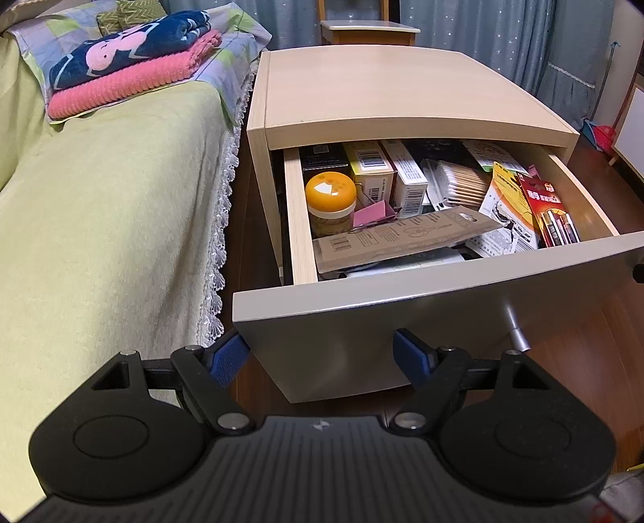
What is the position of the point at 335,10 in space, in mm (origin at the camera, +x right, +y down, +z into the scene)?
(51, -1307, 1119)

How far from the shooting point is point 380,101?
253 millimetres

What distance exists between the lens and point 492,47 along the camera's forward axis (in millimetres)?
1205

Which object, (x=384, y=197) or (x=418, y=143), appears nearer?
(x=384, y=197)

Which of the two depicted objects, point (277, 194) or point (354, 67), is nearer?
point (277, 194)

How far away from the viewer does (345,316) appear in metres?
0.119

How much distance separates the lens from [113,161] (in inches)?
13.17

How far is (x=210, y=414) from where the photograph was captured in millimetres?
61

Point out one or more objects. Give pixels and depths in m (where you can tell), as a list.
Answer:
- orange-lidded jar [330, 193]: 0.237 m
- brown cardboard pack [403, 237]
- red battery pack [552, 213]: 0.240 m
- green cover [101, 221]: 0.267 m

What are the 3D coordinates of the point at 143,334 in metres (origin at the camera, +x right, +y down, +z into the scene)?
(-0.196, 0.077, 0.268)

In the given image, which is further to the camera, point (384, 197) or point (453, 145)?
point (453, 145)

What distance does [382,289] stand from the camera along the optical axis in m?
0.117

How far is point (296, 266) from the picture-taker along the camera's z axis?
0.185m

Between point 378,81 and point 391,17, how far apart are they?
57.08 inches

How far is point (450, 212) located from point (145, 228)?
0.334 m

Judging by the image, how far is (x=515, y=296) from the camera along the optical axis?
4.90 inches

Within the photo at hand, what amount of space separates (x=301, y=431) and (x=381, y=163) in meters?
0.255

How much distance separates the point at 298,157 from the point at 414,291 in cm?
18.4
